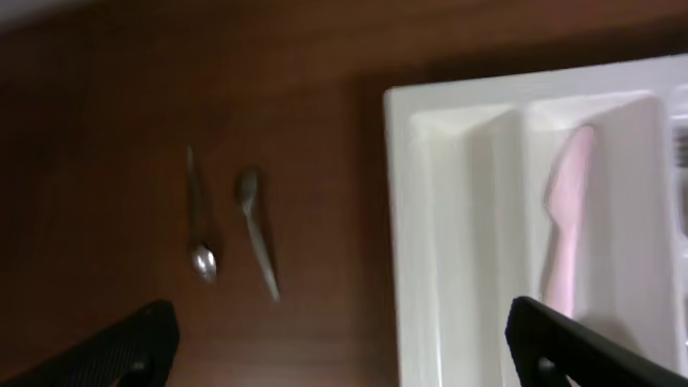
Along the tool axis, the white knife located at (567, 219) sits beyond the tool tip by 16.7 centimeters.
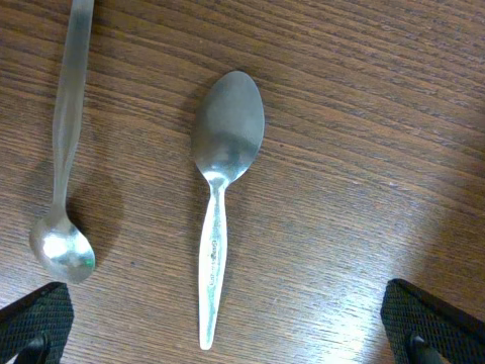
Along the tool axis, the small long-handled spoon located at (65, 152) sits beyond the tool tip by 4.9 centimeters.
